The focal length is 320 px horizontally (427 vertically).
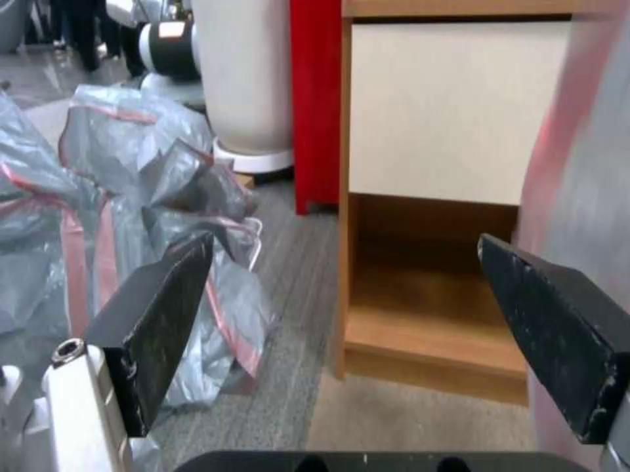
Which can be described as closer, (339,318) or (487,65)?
(487,65)

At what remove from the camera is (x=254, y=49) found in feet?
3.063

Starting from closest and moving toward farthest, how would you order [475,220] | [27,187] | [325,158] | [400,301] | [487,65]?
[487,65] < [27,187] < [400,301] < [475,220] < [325,158]

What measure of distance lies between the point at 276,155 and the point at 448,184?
2.603 feet

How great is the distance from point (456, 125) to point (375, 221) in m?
0.411

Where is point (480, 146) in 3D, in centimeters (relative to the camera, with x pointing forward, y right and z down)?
(35.2, 18.1, -7.2)

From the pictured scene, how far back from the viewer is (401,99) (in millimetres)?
350

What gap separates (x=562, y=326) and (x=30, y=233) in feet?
1.997

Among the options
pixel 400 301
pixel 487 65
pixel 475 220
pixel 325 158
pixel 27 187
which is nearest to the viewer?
pixel 487 65

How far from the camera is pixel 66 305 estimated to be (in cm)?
39.6

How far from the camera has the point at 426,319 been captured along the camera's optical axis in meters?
0.554

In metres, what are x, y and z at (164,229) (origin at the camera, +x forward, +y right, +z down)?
(0.602, -0.283, -0.006)

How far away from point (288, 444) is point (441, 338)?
0.273 meters

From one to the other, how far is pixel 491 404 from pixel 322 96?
0.635m

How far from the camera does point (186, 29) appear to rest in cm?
118.8

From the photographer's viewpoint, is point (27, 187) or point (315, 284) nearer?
point (27, 187)

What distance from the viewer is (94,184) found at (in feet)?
2.084

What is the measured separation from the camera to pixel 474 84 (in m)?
0.330

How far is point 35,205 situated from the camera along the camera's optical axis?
46.4 centimetres

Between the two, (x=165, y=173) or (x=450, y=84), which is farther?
(x=165, y=173)

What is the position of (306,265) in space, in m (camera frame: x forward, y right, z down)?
(0.793, -0.021, 0.058)

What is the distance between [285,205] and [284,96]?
25.8cm

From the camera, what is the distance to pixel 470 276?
25.03 inches
